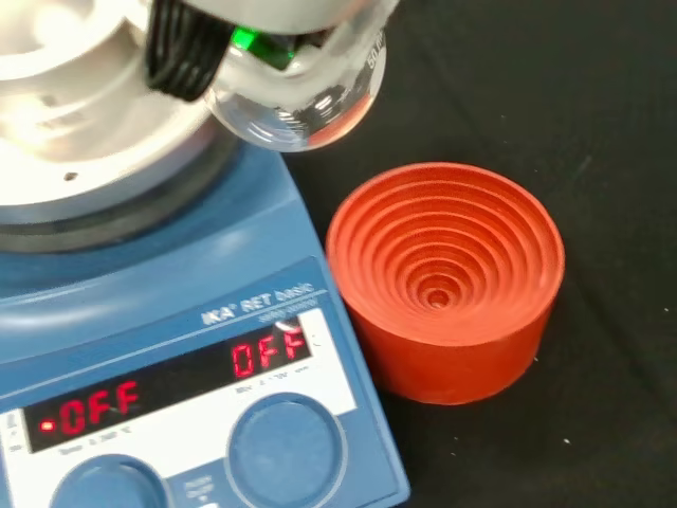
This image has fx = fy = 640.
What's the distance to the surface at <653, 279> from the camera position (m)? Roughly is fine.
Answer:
approximately 0.30 m
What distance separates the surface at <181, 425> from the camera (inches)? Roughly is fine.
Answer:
approximately 9 in
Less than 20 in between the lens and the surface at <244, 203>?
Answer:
yes
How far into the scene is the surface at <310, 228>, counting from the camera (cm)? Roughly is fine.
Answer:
approximately 25 cm
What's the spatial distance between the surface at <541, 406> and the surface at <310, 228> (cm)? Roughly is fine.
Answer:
approximately 12 cm
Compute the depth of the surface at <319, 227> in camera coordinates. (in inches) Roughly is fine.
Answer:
approximately 13 in
